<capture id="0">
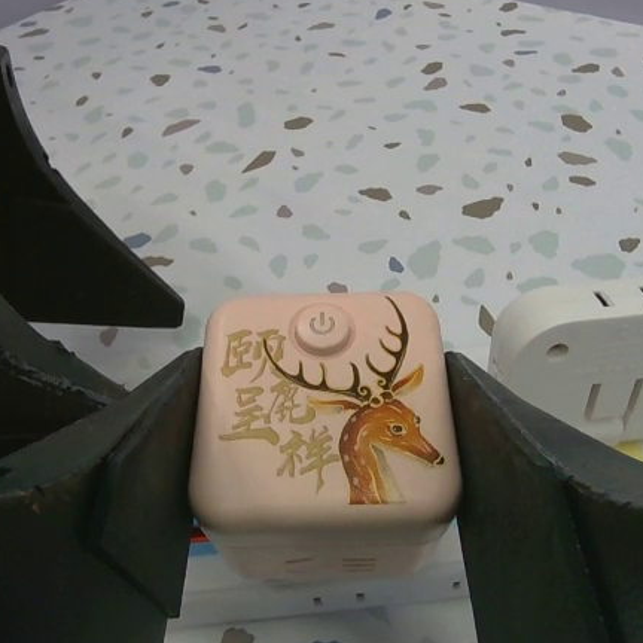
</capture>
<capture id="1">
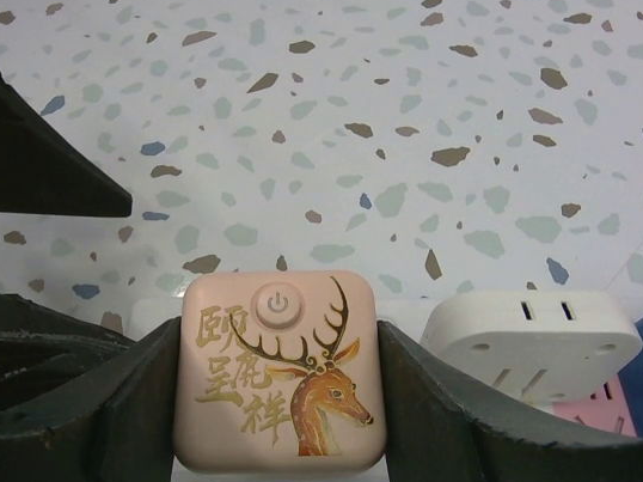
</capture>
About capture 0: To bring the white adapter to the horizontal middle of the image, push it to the left.
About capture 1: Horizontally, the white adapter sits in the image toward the right.
